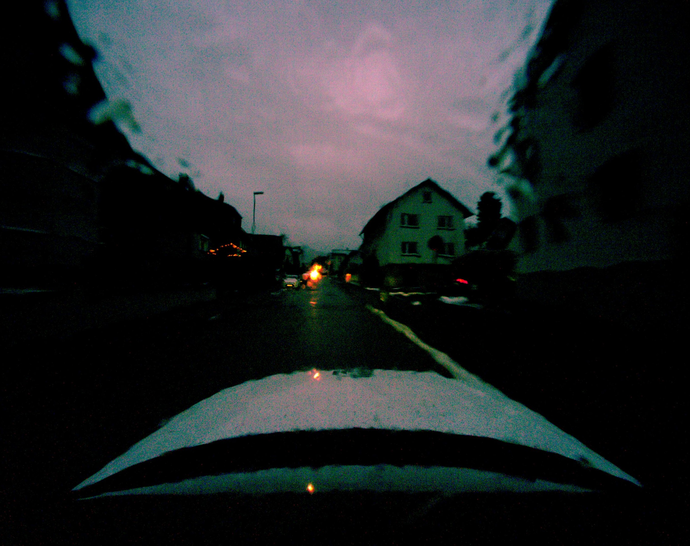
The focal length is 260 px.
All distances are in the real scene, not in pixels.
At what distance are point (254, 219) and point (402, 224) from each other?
1458 cm

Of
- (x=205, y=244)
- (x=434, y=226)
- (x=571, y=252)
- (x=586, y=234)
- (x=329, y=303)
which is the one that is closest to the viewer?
(x=586, y=234)

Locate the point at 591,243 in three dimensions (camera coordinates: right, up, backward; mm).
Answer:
(5925, 678, -6334)

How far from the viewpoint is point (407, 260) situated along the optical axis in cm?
2684

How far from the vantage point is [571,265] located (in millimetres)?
7192

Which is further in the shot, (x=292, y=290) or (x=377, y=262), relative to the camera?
(x=377, y=262)

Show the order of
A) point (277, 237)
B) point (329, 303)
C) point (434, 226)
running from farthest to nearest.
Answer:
point (277, 237) > point (434, 226) > point (329, 303)

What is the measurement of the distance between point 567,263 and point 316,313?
8355 millimetres

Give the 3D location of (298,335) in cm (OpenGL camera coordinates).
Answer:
(-136, -168, -687)

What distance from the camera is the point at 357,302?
1429cm

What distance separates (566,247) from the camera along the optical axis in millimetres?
7411

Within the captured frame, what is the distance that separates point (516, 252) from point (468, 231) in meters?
17.2

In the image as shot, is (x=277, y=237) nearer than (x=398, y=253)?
No

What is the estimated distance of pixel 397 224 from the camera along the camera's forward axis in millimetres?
26916

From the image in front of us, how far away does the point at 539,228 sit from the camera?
928cm

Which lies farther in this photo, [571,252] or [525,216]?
[525,216]

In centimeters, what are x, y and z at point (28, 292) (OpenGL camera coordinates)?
(-673, -44, -541)

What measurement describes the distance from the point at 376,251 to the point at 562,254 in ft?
79.9

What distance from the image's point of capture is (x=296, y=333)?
6938mm

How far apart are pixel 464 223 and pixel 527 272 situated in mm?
19173

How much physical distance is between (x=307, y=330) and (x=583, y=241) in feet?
25.0

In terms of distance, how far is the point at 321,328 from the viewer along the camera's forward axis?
302 inches

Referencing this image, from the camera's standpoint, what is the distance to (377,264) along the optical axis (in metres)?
27.2
